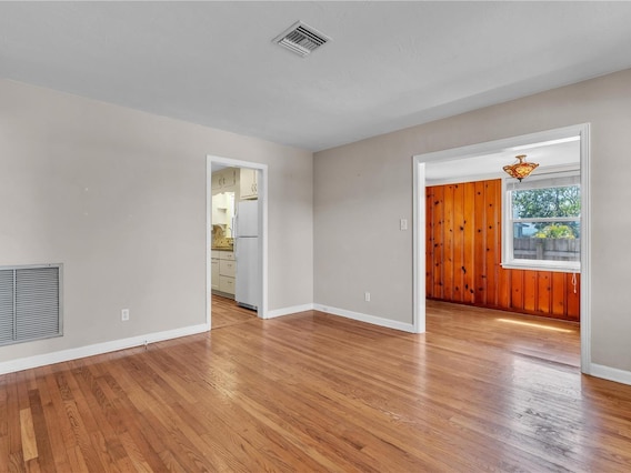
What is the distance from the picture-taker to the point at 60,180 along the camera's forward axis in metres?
3.15

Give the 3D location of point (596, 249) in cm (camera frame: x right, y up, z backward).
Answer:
(234, -11, -280)

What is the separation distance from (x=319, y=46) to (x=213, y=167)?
4170 mm

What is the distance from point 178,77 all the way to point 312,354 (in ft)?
9.11

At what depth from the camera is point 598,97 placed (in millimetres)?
2786

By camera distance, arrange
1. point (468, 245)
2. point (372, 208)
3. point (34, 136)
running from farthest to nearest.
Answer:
point (468, 245), point (372, 208), point (34, 136)

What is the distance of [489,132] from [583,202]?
109 centimetres

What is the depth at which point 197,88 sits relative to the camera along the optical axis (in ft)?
10.0

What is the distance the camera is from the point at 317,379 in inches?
109

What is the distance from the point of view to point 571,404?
2.32 metres

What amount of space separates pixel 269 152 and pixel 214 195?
8.64 ft

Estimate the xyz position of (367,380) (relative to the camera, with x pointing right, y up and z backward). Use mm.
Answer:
(420, -1163, -2742)

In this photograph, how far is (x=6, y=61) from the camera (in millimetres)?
2595

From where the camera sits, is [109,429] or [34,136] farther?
[34,136]

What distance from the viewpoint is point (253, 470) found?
5.54 feet

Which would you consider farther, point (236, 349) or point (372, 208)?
point (372, 208)

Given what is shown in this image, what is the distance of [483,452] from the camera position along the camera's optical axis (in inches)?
71.4

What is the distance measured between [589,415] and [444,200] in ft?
15.4

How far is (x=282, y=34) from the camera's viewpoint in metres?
2.24

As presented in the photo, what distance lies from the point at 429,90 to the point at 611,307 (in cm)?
238

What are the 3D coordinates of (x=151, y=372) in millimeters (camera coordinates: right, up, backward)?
(-1393, -1158, -2904)

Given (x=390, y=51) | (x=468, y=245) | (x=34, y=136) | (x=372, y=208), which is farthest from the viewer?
(x=468, y=245)

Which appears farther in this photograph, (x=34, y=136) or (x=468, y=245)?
(x=468, y=245)
